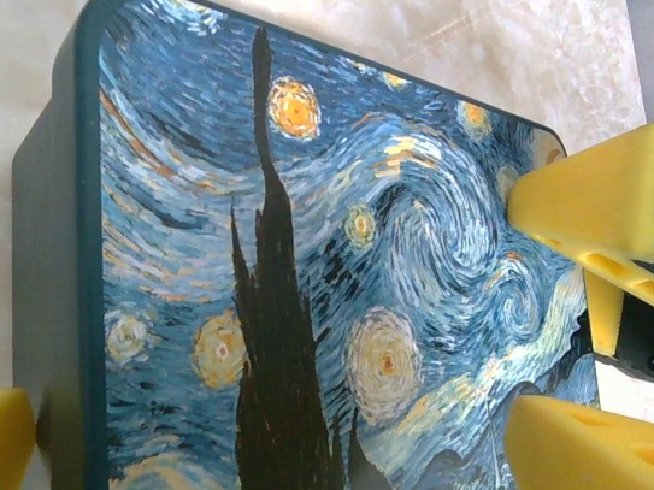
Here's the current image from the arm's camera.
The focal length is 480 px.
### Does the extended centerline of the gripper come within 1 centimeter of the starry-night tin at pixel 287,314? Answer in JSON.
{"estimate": false}

